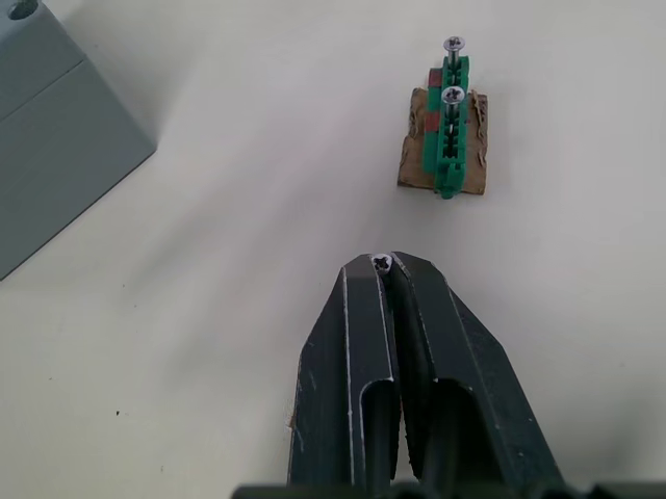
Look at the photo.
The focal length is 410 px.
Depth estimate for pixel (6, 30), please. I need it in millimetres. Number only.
97

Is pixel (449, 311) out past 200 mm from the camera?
Nope.

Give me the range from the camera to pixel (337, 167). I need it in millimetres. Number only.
141

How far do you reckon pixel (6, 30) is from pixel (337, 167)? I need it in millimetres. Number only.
95

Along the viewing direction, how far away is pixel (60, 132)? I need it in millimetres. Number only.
119

